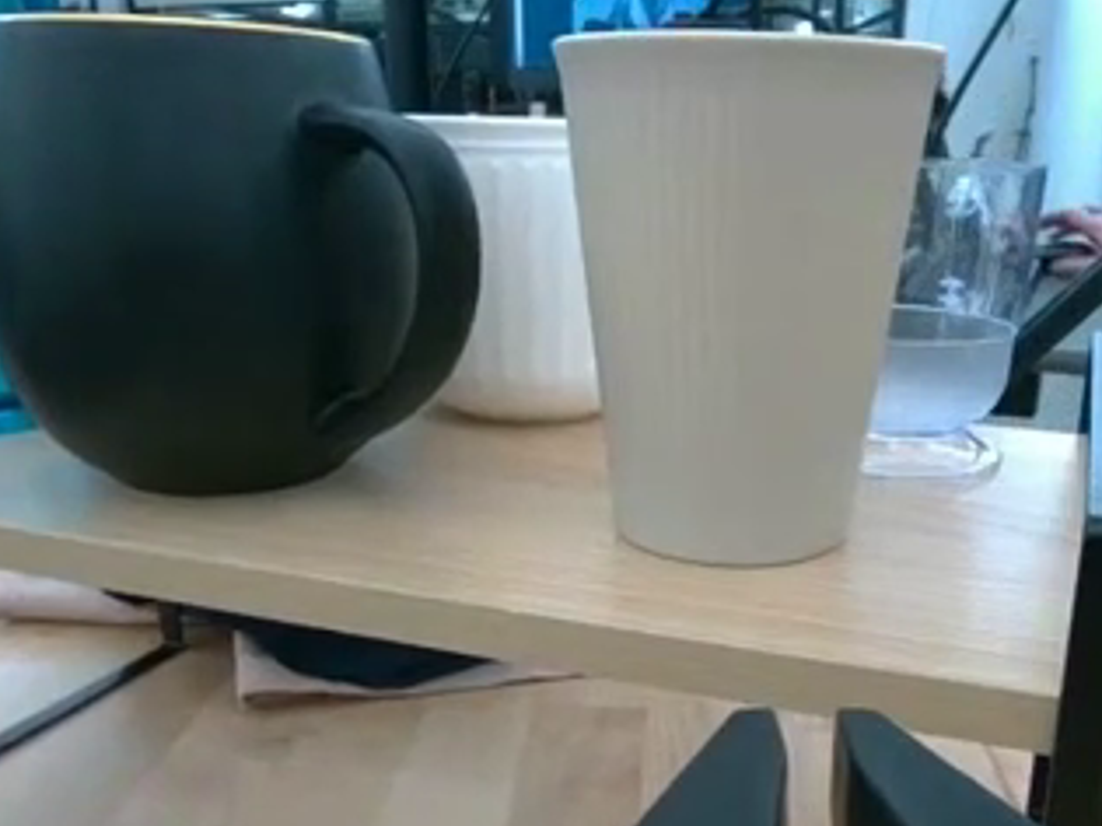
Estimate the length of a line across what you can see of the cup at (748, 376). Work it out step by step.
Real size ≈ 10.7 cm
Edge pixels: (748, 33), (748, 565)
Size in pixels = 565 - 33 = 532 px
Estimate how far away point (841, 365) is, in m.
0.238
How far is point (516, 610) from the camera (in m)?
0.227
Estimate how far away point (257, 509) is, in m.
0.280
